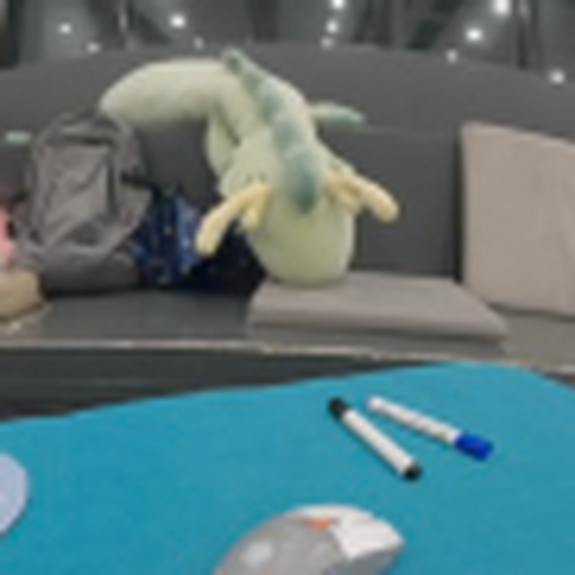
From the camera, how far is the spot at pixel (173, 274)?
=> ~1.24 m
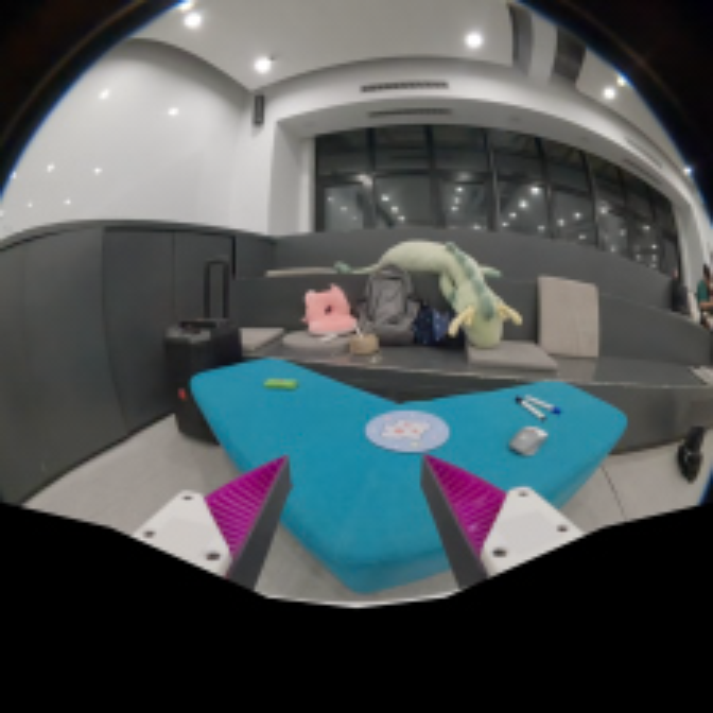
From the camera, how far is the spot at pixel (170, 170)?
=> ~1.59 m
